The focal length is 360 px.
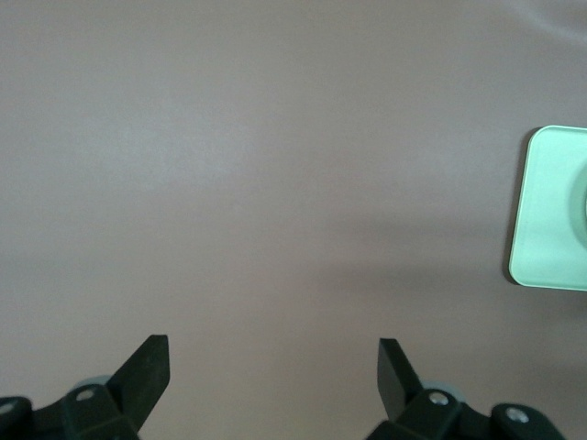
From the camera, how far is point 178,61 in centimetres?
55.2

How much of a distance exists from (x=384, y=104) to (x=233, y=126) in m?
0.24

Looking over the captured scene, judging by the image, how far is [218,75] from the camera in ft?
1.82

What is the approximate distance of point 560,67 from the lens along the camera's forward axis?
1.858 ft

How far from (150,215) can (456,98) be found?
528mm

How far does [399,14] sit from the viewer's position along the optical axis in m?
0.55

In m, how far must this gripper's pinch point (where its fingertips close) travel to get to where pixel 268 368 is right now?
0.48

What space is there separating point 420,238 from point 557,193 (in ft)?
0.78

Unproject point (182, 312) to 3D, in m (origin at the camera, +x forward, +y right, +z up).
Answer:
(0.594, -0.191, -0.148)

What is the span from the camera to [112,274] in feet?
1.92

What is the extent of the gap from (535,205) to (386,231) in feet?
0.82

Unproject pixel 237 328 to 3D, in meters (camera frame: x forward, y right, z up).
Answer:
(0.599, -0.100, -0.177)

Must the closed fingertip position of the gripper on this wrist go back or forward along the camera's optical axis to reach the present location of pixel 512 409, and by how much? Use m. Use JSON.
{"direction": "back", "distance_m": 0.067}

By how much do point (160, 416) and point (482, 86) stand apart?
77.4cm

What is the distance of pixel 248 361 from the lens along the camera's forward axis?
60.5 centimetres

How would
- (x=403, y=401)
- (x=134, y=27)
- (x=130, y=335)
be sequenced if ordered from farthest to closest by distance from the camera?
(x=130, y=335) > (x=134, y=27) > (x=403, y=401)

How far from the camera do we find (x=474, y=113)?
571 millimetres

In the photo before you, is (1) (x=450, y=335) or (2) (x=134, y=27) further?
(1) (x=450, y=335)

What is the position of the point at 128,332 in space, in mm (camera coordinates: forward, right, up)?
(595, -282, -183)

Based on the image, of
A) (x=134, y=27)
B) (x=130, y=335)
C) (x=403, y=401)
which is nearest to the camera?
(x=403, y=401)

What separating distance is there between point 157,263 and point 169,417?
0.27 m

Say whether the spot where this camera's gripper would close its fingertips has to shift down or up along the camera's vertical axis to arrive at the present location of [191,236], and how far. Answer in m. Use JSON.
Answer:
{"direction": "up", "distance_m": 0.041}

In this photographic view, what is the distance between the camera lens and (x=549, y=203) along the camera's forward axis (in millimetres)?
586

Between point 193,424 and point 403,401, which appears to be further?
point 193,424

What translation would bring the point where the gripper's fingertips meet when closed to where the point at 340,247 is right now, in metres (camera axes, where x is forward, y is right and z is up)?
(0.424, 0.084, 0.024)

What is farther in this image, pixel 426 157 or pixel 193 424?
pixel 193 424

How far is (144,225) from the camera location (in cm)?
57.7
